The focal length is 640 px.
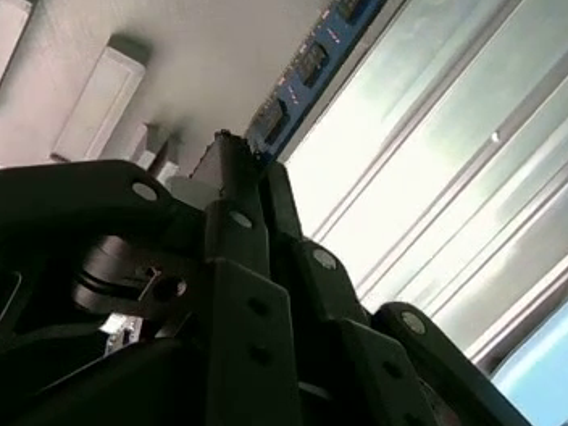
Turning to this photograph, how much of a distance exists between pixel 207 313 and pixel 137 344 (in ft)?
0.035

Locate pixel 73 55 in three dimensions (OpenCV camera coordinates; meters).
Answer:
(-0.084, -0.063, 0.247)

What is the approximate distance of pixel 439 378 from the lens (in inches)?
4.68

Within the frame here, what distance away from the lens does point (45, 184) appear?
0.100 m

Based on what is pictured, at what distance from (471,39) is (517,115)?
0.140ft

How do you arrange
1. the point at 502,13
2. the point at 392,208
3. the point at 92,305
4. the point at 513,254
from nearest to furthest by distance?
the point at 92,305 → the point at 502,13 → the point at 392,208 → the point at 513,254

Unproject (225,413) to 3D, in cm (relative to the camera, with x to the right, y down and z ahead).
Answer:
(-0.7, 2.3, 7.3)

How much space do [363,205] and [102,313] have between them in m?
0.210

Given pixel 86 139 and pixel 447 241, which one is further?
pixel 447 241

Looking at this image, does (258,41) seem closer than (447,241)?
Yes

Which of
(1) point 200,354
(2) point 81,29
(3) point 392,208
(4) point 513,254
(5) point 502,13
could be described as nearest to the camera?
(1) point 200,354

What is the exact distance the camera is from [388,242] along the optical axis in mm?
320

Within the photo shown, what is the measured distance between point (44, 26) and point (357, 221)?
16.5 cm

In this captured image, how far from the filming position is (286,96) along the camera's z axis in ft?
0.521

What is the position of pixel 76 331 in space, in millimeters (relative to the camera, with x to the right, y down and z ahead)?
(-35, 20, 104)

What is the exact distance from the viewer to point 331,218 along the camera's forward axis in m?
0.309

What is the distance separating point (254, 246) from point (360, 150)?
18.3cm

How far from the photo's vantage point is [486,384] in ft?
0.396

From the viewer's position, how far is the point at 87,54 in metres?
0.248

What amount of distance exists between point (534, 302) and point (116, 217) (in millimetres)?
293

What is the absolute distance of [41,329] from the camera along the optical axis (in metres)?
0.099

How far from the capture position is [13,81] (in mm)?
249

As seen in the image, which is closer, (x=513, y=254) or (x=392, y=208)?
(x=392, y=208)
